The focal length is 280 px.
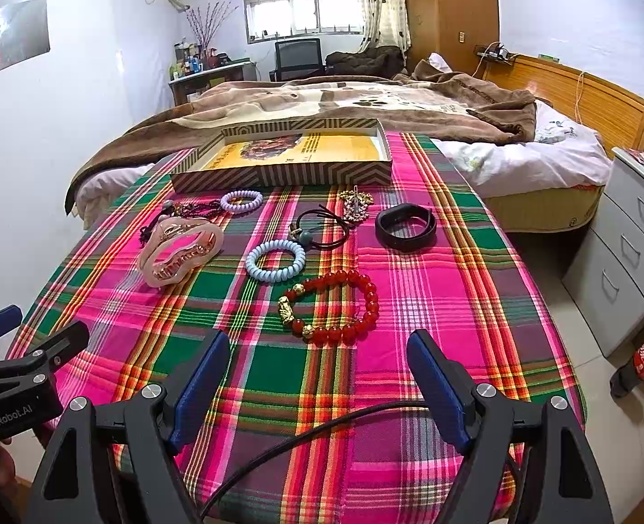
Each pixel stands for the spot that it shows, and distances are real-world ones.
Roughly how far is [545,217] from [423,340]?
875 millimetres

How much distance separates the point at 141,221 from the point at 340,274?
0.302 m

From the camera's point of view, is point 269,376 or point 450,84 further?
point 450,84

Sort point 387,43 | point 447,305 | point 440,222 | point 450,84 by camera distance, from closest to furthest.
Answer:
1. point 447,305
2. point 440,222
3. point 450,84
4. point 387,43

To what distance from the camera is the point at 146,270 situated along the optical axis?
0.221m

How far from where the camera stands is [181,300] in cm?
22.7

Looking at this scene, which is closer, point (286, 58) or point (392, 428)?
point (392, 428)

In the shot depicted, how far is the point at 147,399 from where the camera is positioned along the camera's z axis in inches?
2.60

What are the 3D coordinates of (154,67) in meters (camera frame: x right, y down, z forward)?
(-1.400, -1.639, 1.614)

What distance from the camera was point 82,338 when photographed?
4.75 inches

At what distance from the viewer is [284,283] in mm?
236

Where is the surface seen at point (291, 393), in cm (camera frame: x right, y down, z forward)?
(-1.9, 8.3, 16.4)

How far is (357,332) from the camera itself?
0.193 m

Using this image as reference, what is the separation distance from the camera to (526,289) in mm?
207

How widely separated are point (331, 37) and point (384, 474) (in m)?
2.992

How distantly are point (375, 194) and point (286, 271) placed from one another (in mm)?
167

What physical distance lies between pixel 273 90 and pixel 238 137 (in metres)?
0.929

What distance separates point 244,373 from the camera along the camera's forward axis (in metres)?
0.175

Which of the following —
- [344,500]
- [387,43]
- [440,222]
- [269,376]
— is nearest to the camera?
[344,500]

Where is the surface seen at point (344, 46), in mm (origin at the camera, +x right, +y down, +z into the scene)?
(227, -2069, 2102)

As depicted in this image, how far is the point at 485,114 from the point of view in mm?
884

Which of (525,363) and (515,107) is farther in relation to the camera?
(515,107)

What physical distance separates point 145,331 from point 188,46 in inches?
117.52
